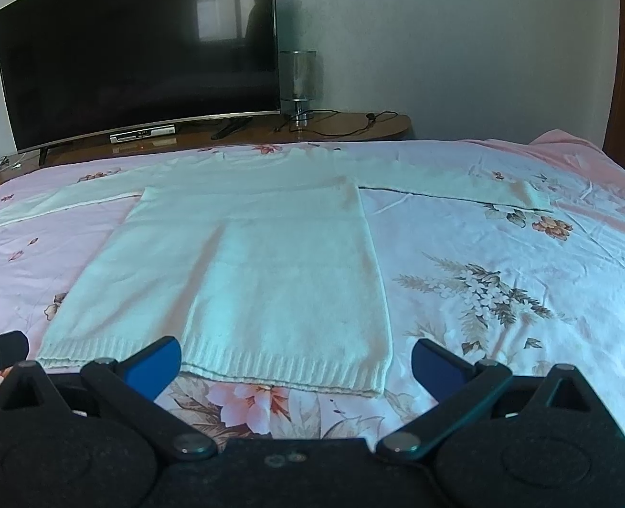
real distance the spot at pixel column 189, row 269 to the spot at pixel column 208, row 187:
24cm.
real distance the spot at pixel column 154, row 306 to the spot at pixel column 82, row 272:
15cm.
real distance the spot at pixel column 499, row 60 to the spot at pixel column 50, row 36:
188cm.
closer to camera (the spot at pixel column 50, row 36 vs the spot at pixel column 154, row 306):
The spot at pixel column 154, row 306.
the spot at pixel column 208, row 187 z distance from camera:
60cm.
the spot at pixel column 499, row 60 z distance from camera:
126cm.
